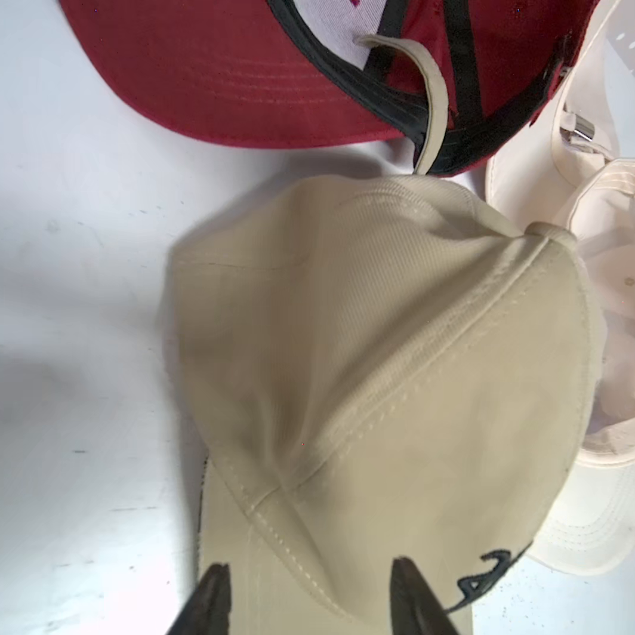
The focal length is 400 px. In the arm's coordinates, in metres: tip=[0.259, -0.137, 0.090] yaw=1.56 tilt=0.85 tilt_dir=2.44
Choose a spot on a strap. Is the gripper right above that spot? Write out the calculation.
Strap: pixel (410, 48)
Going straight down, the gripper lands at: (187, 512)
Error right in the picture ≈ 0.092 m
Error up in the picture ≈ 0.210 m
Picture right, in the arm's axes = (cos(yaw), sin(yaw)) = (cos(1.56), sin(1.56)) = (0.011, 1.000)
Picture up, in the arm's axes = (-sin(yaw), cos(yaw)) = (-1.000, 0.011)
Move = error right · picture right + error up · picture up = 0.092 · (0.011, 1.000) + 0.210 · (-1.000, 0.011) = (-0.209, 0.094) m
Goal = tip + move = (0.259, -0.137) + (-0.209, 0.094) = (0.050, -0.043) m
Distance to move = √((-0.209)² + 0.094²) = 0.229 m
Lined up (within 0.02 m)? 0.229 ≥ 0.02, so no
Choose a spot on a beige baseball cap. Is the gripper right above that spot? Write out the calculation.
Beige baseball cap: pixel (390, 329)
Going straight down, the gripper lands at: (187, 512)
Error right in the picture ≈ 0.033 m
Error up in the picture ≈ 0.060 m
Picture right, in the arm's axes = (cos(yaw), sin(yaw)) = (cos(1.56), sin(1.56)) = (0.011, 1.000)
Picture up, in the arm's axes = (-sin(yaw), cos(yaw)) = (-1.000, 0.011)
Move = error right · picture right + error up · picture up = 0.033 · (0.011, 1.000) + 0.060 · (-1.000, 0.011) = (-0.060, 0.034) m
Goal = tip + move = (0.259, -0.137) + (-0.060, 0.034) = (0.199, -0.103) m
Distance to move = √((-0.060)² + 0.034²) = 0.069 m
Lined up (within 0.02 m)? 0.069 ≥ 0.02, so no
